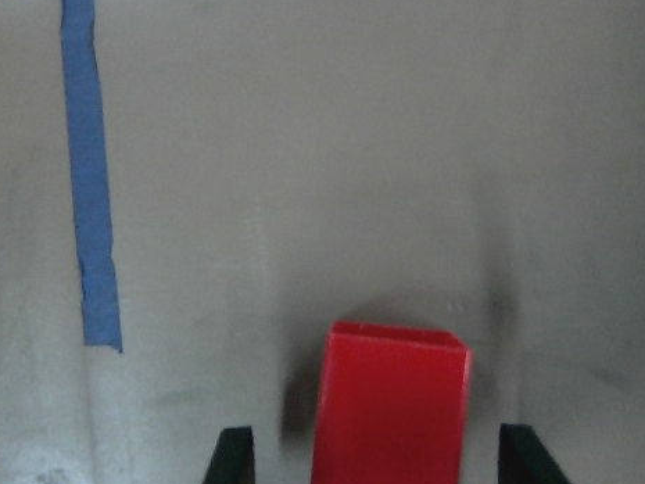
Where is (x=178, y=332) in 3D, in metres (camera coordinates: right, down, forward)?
(-0.039, 0.024, 0.174)

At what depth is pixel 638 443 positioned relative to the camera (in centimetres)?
16.6

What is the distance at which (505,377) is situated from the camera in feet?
0.551

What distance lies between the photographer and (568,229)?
168 mm

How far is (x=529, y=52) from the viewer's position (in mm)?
169

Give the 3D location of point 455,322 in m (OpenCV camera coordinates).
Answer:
(0.035, 0.021, 0.169)

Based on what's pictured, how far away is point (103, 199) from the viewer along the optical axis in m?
0.175

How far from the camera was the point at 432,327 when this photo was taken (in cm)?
16.9

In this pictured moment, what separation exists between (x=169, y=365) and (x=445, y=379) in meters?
0.076

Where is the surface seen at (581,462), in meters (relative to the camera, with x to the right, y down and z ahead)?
(0.067, 0.057, 0.167)

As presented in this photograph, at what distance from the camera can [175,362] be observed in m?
0.173

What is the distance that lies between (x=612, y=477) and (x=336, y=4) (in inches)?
5.64

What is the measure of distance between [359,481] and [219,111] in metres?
0.100

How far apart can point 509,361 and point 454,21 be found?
0.091 m

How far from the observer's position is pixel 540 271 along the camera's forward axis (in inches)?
6.61

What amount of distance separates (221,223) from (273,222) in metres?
0.014

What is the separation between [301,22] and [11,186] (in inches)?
3.58

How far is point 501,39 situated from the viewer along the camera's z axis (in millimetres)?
170
